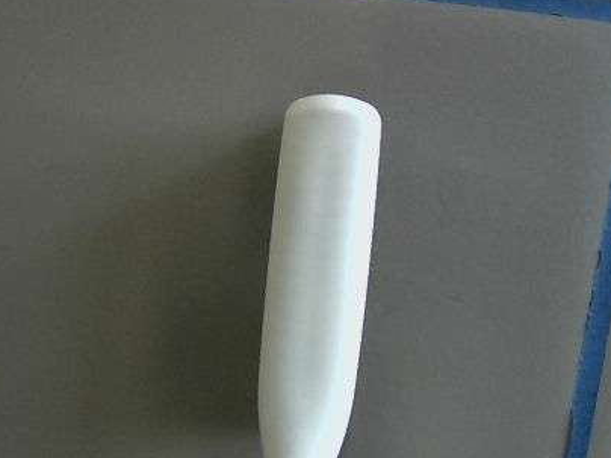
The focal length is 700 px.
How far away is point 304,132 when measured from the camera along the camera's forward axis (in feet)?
0.89

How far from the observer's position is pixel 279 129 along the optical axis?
31.7 centimetres

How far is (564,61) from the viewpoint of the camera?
0.993ft

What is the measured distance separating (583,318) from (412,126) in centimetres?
11.1

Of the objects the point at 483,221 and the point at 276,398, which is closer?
the point at 276,398

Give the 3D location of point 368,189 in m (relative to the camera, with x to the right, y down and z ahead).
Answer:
(0.025, -0.015, 0.274)

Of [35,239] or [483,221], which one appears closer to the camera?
[483,221]

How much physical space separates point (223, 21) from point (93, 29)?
62mm

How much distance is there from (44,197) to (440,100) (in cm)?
18.9

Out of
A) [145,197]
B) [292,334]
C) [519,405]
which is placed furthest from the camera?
[145,197]

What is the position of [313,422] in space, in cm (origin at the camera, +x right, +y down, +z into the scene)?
(0.3, 7.3, 26.2)

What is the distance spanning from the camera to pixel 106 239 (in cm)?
32.8

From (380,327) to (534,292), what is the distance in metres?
0.07

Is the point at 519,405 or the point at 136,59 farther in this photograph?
the point at 136,59

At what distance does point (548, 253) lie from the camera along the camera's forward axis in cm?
30.3

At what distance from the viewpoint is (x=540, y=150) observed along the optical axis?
0.30 m

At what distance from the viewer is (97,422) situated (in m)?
0.33

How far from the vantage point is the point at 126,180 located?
1.070 feet

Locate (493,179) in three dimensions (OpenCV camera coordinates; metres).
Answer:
(0.082, -0.022, 0.305)

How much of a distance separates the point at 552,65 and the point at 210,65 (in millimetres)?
151

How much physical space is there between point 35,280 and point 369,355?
162mm

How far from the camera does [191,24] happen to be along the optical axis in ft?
1.06

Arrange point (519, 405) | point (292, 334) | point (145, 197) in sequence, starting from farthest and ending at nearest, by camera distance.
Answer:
1. point (145, 197)
2. point (519, 405)
3. point (292, 334)
